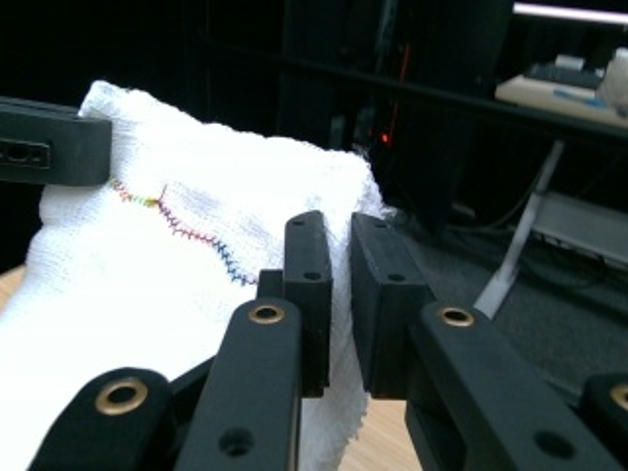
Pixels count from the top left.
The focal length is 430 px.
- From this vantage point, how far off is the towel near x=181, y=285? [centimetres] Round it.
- Close to 14 centimetres.
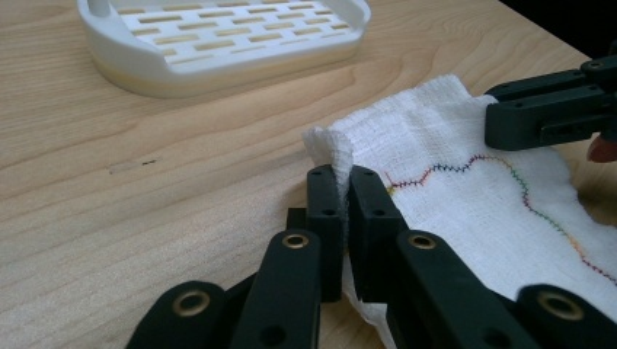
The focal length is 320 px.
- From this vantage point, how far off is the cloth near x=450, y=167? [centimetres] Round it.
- Close to 14 centimetres.
